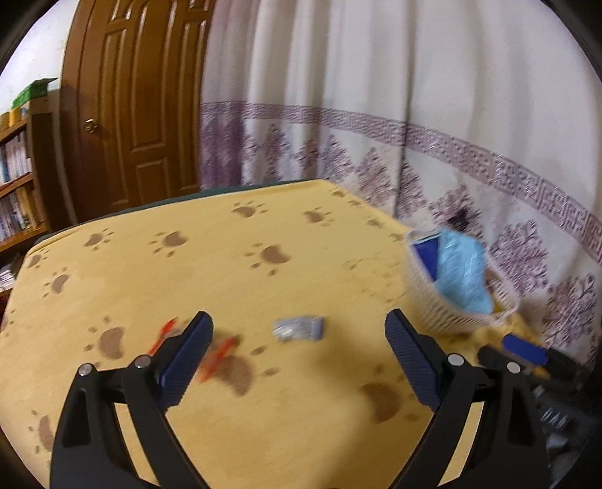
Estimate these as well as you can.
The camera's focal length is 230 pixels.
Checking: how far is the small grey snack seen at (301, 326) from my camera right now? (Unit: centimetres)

23.0 cm

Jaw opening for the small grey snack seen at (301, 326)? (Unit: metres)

0.024 m

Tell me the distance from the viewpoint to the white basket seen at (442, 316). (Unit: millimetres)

204 mm

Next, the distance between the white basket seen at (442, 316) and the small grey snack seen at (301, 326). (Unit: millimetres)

151 mm

